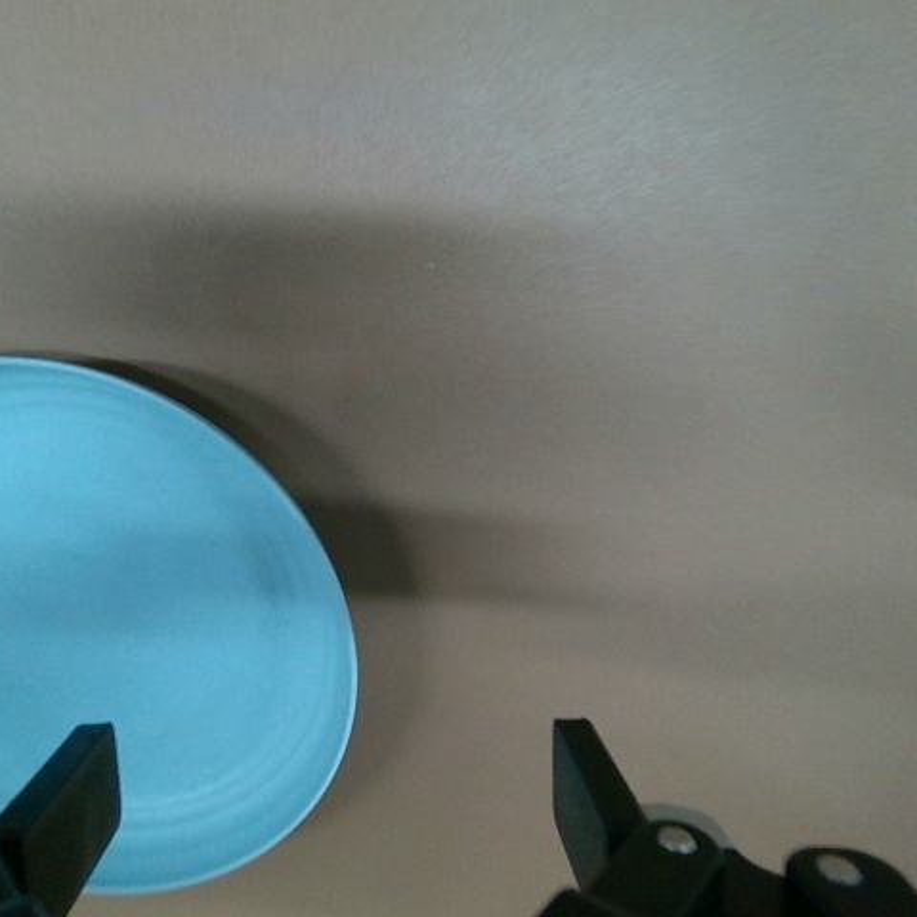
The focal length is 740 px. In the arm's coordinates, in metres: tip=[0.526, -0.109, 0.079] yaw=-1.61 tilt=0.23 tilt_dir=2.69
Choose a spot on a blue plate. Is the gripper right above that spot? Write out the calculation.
Blue plate: at (23, 549)
Going straight down, the gripper lands at: (374, 562)
Offset right in the picture: about -0.118 m
Offset up in the picture: about 0.003 m
Picture right, in the arm's axes = (cos(yaw), sin(yaw)) = (cos(-1.61), sin(-1.61)) = (-0.039, -0.999)
Picture up, in the arm's axes = (-sin(yaw), cos(yaw)) = (0.999, -0.039)
Move = offset right * picture right + offset up * picture up = -0.118 * (-0.039, -0.999) + 0.003 * (0.999, -0.039) = (0.008, 0.118) m
New position = tip + move = (0.526, -0.109) + (0.008, 0.118) = (0.534, 0.009) m
Distance to move = sqrt(0.008^2 + 0.118^2) = 0.118 m
Lined up (within 0.02 m)? 0.118 >= 0.02, so no
